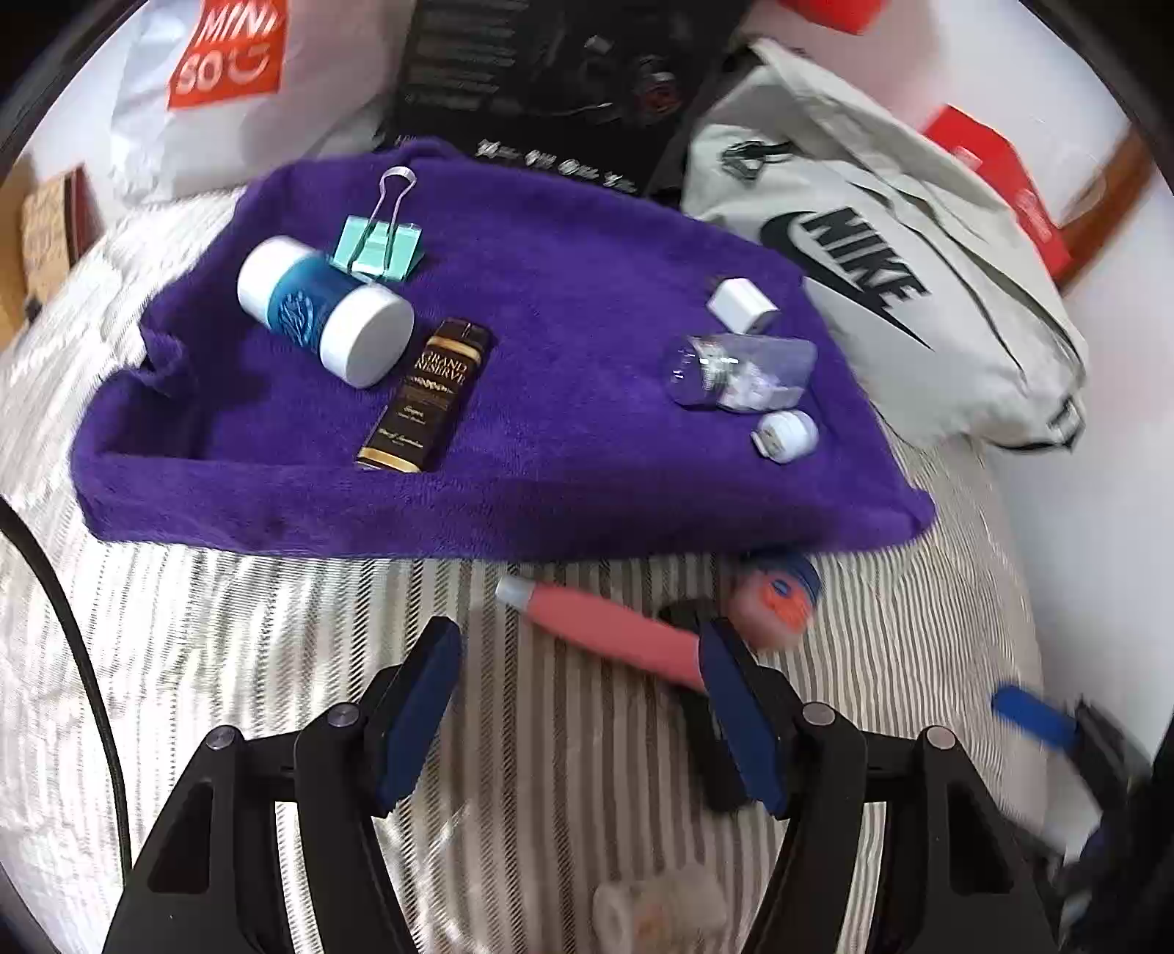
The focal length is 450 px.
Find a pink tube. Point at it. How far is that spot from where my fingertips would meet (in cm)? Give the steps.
Where the fingertips would meet: at (580, 626), depth ≈ 13.1 cm
Pink tube: at (596, 624), depth ≈ 13.2 cm
Ahead = object depth − fingertip depth = 13.2 − 13.1 = 0.1 cm
Right of the fingertips ≈ 0.5 cm
Down from the fingertips ≈ -0.1 cm
Distance = √(ahead² + right² + down²) = √(0.1² + 0.5² + (-0.1)²) = 0.5 cm
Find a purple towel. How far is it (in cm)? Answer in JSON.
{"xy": [230, 442], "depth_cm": 12.4}
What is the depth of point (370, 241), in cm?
16.6
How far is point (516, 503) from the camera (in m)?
0.116
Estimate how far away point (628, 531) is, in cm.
13.4
